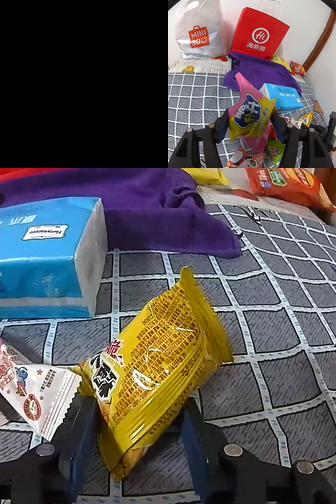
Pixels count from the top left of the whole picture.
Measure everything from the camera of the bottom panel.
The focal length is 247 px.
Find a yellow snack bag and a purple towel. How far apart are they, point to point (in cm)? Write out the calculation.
Yellow snack bag: pixel (159, 372), depth ~ 9.0 cm
Purple towel: pixel (135, 200), depth ~ 27.7 cm
Gap across the image ~ 18.9 cm
Depth gap = 27.7 - 9.0 = 18.7 cm
Distance = sqrt(gap across the image**2 + depth gap**2) = sqrt(18.9**2 + 18.7**2) = 26.6 cm
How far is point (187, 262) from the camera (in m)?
0.201
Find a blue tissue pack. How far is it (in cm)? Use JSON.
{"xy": [15, 260], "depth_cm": 12.0}
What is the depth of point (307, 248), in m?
0.226
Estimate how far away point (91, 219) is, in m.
0.143
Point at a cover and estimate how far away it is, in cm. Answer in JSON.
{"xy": [295, 388], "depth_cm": 12.6}
